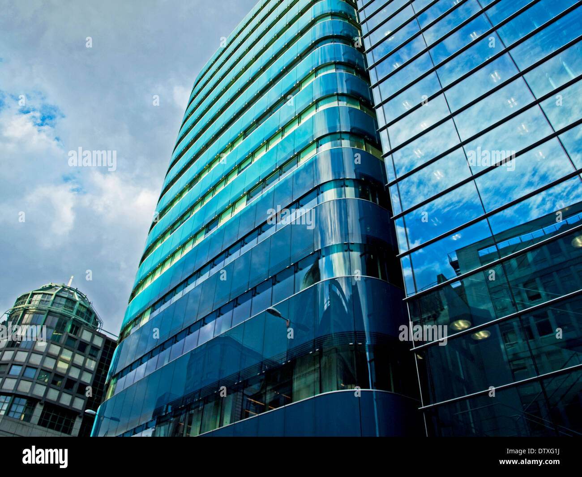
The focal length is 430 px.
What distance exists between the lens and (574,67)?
1483cm

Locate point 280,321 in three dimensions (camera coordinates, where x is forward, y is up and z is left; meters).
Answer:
(17.19, -3.34, 0.44)

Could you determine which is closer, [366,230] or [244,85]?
[366,230]

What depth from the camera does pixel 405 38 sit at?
22906 millimetres

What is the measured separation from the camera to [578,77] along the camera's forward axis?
14.5m

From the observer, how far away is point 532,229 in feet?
43.2

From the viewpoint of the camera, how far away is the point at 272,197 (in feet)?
74.2

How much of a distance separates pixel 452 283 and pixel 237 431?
32.1 ft

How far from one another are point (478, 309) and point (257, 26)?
37427 millimetres

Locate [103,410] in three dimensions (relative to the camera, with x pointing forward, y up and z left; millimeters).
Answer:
(27250, -10975, 12021)

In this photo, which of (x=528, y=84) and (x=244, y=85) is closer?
(x=528, y=84)

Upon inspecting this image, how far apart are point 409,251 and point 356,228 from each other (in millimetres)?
2651

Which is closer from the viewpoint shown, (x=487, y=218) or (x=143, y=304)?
(x=487, y=218)

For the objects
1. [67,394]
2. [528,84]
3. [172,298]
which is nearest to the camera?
[528,84]

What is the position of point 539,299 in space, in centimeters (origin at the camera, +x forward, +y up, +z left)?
(1201, -172, -700)

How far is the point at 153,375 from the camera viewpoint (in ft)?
77.0

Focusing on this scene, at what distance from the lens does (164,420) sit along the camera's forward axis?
68.2 feet

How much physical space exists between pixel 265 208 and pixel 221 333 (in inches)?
268

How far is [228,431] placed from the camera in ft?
55.1

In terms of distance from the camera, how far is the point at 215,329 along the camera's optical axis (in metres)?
21.0

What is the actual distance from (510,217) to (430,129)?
609 centimetres

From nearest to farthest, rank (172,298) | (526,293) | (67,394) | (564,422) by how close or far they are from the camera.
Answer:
(564,422) → (526,293) → (172,298) → (67,394)

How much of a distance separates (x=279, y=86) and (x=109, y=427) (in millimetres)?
24251
